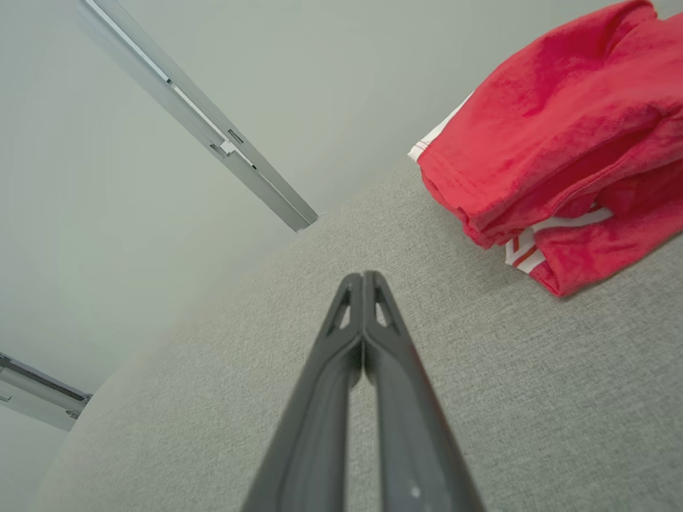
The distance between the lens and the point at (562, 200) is 17 cm.
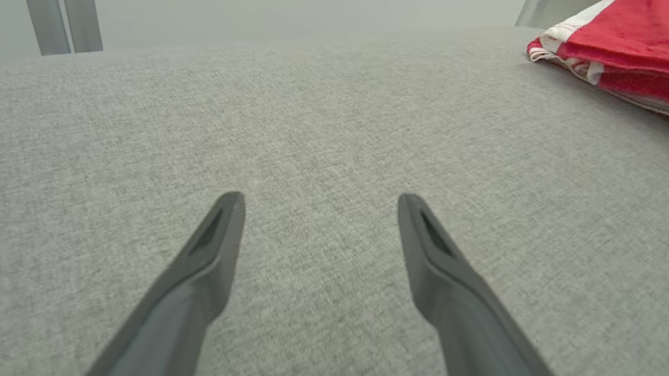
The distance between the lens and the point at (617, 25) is 28 cm.
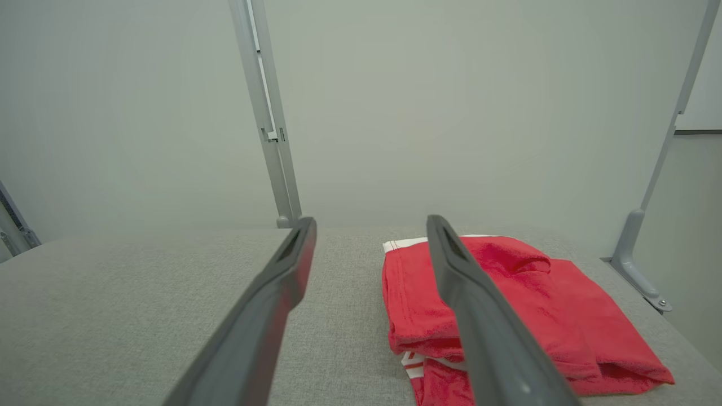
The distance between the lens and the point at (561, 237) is 46 cm.
